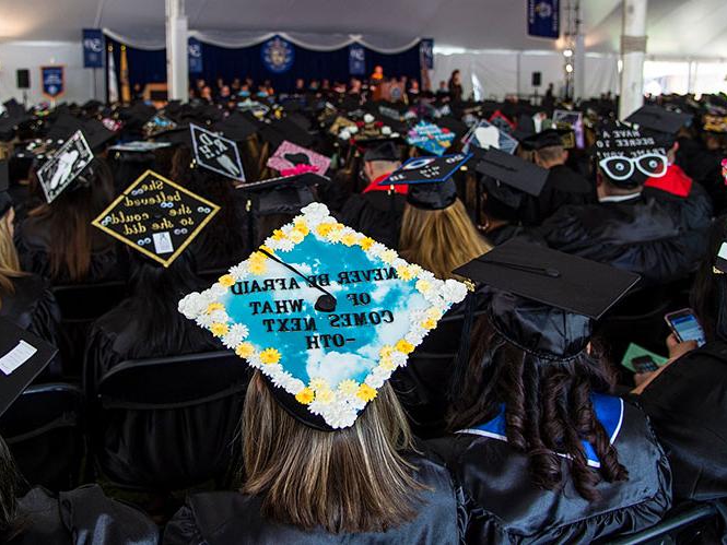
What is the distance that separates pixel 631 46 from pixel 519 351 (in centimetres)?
920

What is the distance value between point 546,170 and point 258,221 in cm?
162

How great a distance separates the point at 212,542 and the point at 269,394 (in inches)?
11.4

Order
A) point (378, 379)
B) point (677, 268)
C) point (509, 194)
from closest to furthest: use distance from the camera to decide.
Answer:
point (378, 379), point (677, 268), point (509, 194)

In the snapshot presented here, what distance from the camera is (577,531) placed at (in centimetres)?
162

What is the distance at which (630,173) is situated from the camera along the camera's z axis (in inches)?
158

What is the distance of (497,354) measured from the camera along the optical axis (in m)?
1.73

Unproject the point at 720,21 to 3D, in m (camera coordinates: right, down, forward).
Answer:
(13.31, -9.37, 27.64)

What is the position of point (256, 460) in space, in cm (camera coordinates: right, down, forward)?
(-22, 38, 148)

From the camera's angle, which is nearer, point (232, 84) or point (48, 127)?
point (48, 127)

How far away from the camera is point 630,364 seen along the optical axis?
2.59 meters

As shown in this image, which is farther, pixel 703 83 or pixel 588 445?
pixel 703 83

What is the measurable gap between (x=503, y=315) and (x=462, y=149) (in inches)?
174

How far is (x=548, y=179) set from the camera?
5.39 m

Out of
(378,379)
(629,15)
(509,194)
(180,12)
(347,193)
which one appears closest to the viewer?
(378,379)

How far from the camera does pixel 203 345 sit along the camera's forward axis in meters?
2.66

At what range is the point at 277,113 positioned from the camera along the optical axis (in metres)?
11.0

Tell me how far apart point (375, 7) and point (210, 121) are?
17.8 metres

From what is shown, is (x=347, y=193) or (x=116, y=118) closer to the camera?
(x=347, y=193)

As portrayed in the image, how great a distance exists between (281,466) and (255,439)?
0.13 meters

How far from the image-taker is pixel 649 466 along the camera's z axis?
1.66m

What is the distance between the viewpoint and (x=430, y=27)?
2603cm

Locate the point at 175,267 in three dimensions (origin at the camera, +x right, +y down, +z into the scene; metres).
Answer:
(-0.72, -0.02, 2.80)
